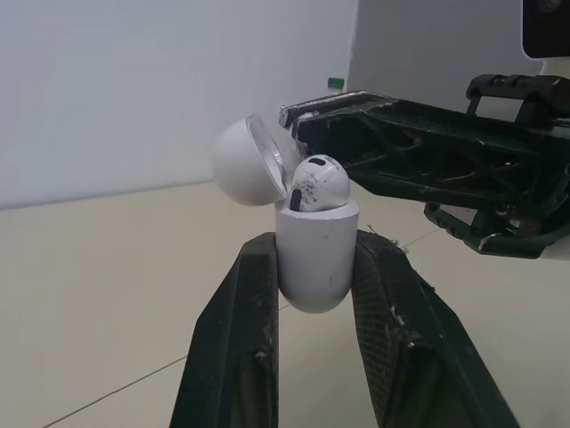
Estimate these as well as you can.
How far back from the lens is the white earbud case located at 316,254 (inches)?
Its depth is about 3.1 inches.
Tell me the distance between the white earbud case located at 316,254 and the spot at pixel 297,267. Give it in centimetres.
Estimated: 0.6 centimetres.
